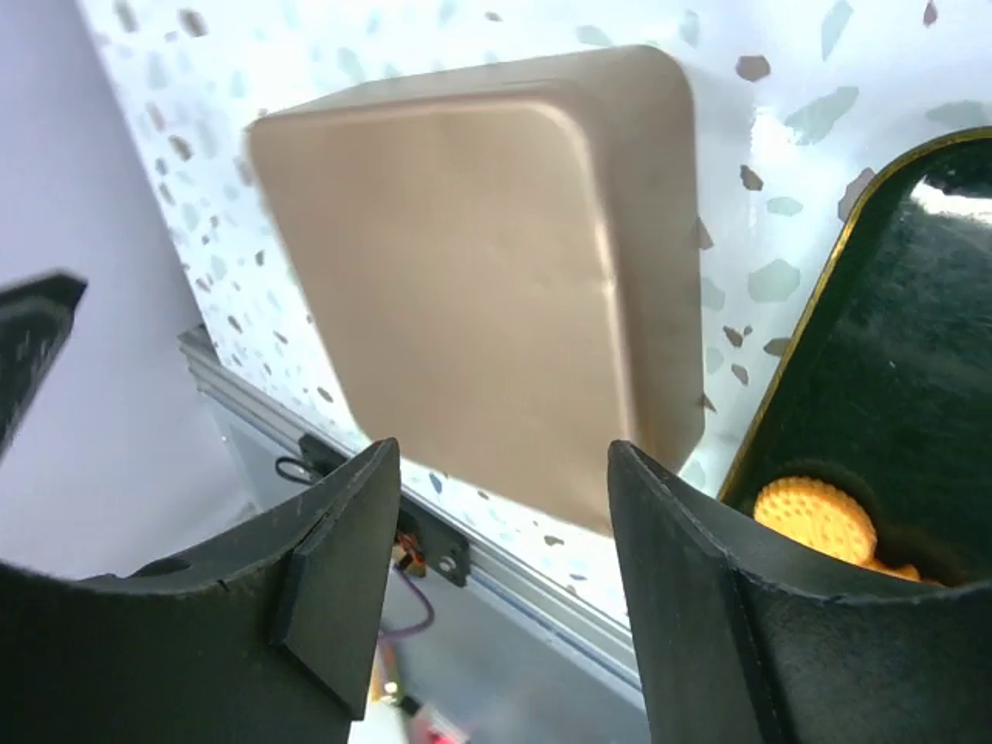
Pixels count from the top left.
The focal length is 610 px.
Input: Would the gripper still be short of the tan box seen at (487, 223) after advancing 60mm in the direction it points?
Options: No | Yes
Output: Yes
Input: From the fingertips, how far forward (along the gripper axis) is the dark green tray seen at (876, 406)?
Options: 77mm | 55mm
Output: 55mm
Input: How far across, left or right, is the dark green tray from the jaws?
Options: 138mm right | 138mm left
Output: 138mm right
